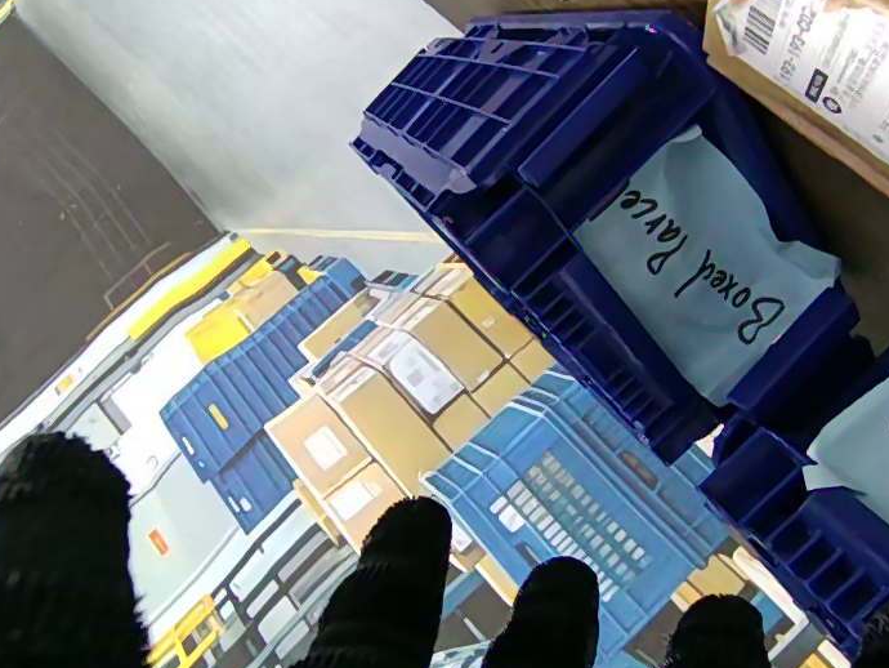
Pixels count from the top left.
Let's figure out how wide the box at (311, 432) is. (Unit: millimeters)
57 mm
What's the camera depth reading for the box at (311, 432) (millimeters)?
610 mm
